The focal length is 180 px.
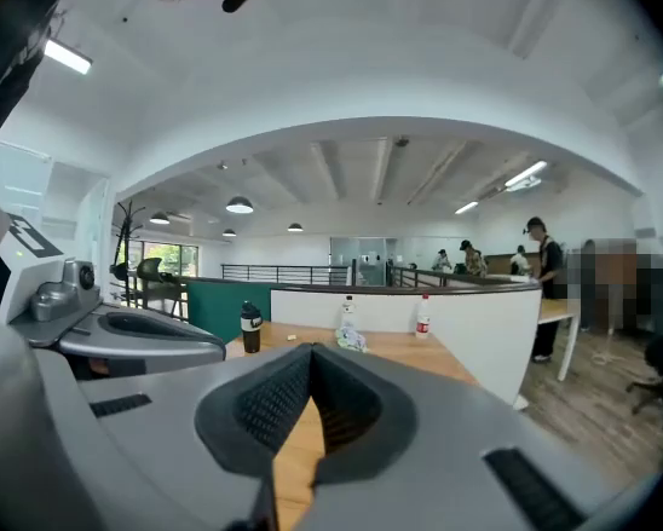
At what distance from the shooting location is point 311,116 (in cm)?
106.8

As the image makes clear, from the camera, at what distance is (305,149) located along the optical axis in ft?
10.75

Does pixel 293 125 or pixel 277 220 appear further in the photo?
pixel 277 220

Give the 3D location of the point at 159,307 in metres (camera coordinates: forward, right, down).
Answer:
(0.968, -1.227, 0.329)

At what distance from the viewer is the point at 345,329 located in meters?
0.80

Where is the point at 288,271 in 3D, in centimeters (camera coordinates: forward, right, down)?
(553.1, -133.1, 19.5)

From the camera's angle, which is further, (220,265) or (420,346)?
(220,265)

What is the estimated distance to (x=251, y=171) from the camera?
12.084ft

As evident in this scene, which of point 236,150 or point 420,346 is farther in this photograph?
point 236,150

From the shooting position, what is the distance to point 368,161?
3.84 m

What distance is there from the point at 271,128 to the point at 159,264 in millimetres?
1297

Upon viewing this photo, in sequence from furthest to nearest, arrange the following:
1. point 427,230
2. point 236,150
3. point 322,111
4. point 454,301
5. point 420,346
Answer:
point 427,230
point 236,150
point 322,111
point 454,301
point 420,346

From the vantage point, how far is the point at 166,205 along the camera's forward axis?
12.040ft

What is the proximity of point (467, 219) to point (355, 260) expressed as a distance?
371.0 cm

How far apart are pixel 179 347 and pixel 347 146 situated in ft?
13.62

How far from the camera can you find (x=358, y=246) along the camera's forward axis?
543.9cm

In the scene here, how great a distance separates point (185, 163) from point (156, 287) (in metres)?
1.27

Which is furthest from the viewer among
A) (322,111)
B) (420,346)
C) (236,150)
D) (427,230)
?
(427,230)

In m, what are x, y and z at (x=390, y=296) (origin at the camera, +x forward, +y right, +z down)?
(0.973, 0.319, 0.172)

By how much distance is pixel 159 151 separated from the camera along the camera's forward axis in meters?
1.34

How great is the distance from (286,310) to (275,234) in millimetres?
4800

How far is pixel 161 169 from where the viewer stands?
4.339 ft

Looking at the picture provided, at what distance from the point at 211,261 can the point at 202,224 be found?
4.205ft
